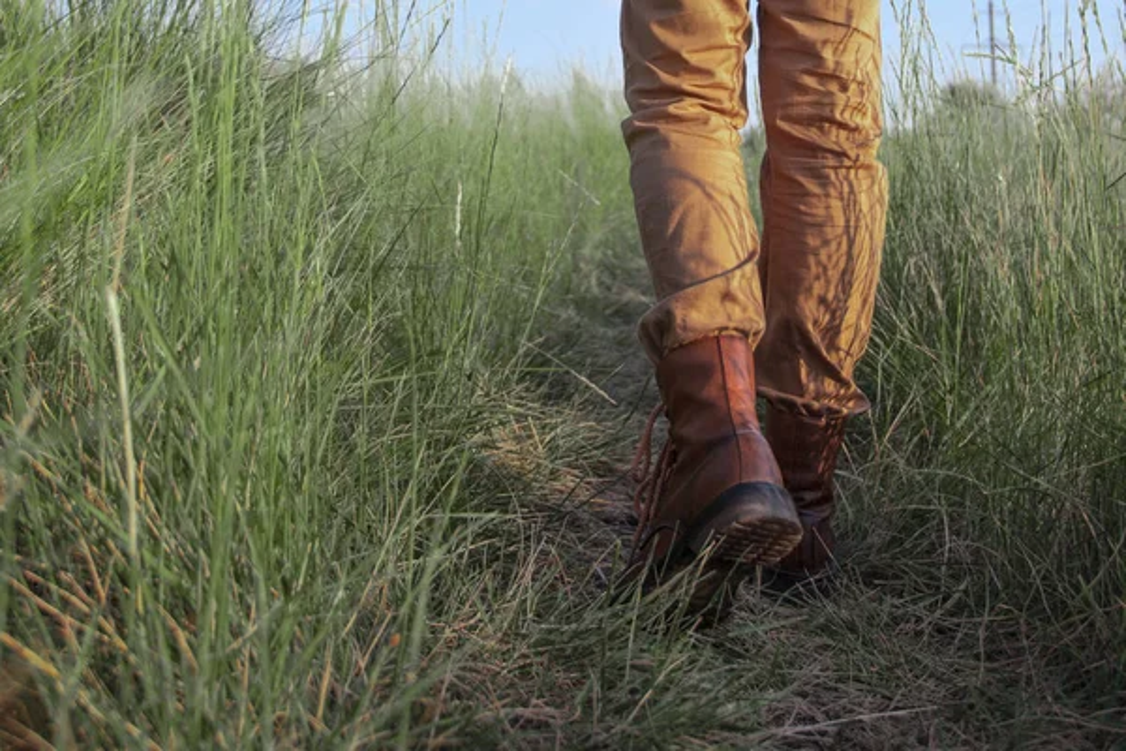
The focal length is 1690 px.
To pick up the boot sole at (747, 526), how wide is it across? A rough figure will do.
0.1 m
